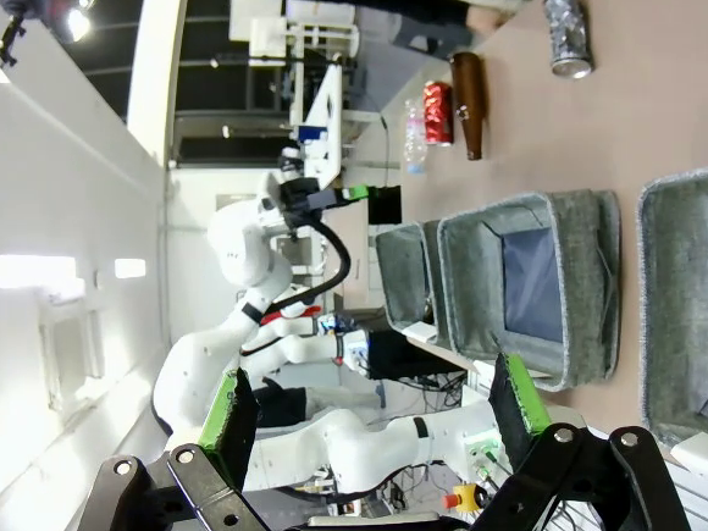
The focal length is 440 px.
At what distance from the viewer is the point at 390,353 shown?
1.99 meters

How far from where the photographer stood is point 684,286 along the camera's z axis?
0.32 m

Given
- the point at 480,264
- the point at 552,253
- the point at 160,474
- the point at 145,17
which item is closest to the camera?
the point at 160,474

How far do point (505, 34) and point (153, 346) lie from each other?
15.870 feet

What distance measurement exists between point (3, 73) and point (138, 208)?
110.46 inches

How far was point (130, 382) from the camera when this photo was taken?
3616 millimetres

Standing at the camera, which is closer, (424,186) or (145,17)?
(424,186)

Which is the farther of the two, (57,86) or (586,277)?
(57,86)

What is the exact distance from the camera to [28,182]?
76.95 inches

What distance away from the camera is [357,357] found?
2.03 m

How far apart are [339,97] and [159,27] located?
4.55 m

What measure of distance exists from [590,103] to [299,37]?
5.14 m

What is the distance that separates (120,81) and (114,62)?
0.986 feet

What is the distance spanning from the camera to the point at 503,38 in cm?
63.0

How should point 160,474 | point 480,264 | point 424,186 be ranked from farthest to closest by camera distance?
1. point 424,186
2. point 480,264
3. point 160,474

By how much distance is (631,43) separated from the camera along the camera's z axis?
1.248 ft

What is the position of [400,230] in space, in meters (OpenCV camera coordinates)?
(0.096, -0.072, 0.904)

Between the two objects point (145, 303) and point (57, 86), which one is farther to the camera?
point (145, 303)

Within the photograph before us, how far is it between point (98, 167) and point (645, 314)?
364.2 cm

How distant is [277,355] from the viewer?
2073 millimetres

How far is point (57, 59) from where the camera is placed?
2.10 meters

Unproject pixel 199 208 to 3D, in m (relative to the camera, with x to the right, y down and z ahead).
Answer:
(-2.019, -0.750, 5.560)

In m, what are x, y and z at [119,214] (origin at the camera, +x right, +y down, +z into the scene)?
(-2.115, -0.463, 3.614)
